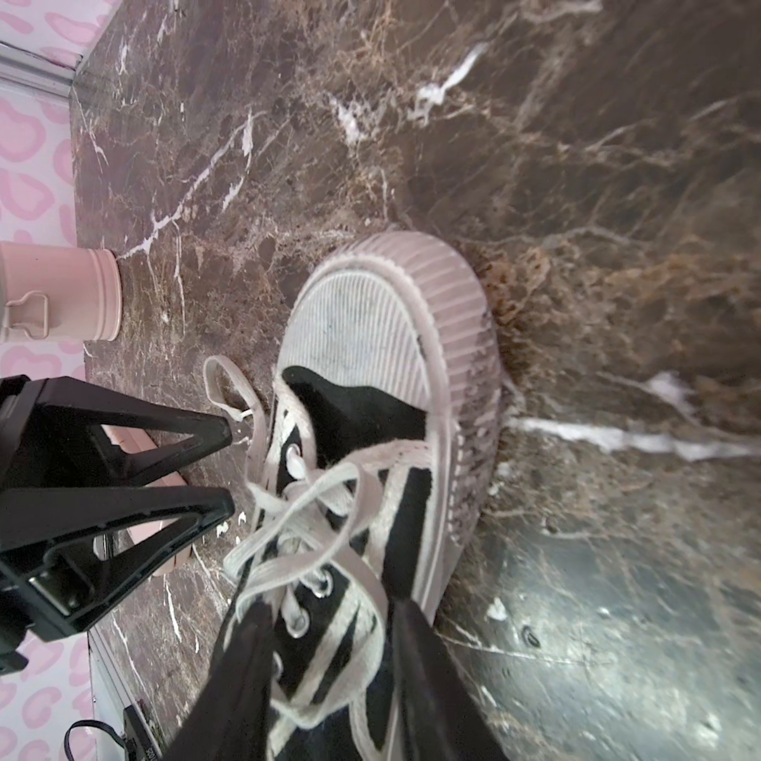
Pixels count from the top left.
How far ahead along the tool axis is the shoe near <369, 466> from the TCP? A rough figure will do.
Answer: 2 inches
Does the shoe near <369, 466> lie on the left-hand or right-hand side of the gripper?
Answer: right
